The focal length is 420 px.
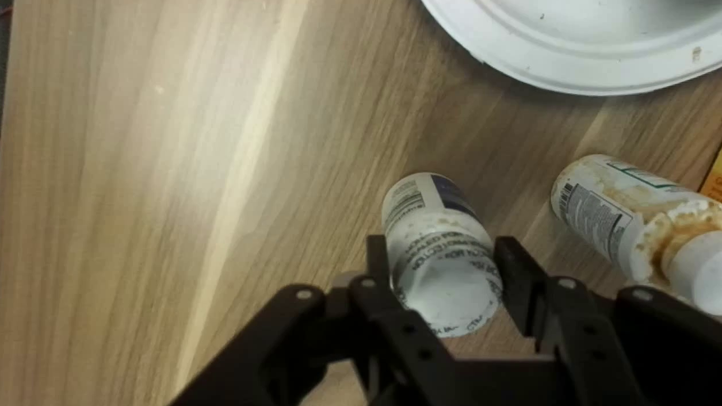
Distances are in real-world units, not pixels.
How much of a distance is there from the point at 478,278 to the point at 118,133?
19.3 centimetres

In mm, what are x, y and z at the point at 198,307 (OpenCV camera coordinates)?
(-99, 63, 257)

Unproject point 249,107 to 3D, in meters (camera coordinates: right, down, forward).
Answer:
(-0.056, -0.048, 0.214)

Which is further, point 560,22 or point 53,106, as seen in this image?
point 53,106

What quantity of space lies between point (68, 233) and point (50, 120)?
0.064 meters

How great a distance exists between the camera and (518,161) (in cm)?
22.0

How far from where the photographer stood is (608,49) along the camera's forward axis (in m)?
0.188

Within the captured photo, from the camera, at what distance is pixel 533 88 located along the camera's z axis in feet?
0.678

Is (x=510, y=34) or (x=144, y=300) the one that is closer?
(x=510, y=34)

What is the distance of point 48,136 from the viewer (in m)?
0.223

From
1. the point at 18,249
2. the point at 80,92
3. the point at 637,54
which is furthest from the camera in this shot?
the point at 18,249

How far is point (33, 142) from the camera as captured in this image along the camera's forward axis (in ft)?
0.735

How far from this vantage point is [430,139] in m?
0.217

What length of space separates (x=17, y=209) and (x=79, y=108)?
0.074m

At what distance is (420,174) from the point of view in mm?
216

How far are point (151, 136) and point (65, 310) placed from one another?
130 mm

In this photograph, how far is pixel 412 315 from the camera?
4.00 inches

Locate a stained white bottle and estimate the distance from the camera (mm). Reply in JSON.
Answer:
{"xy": [604, 217], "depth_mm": 175}
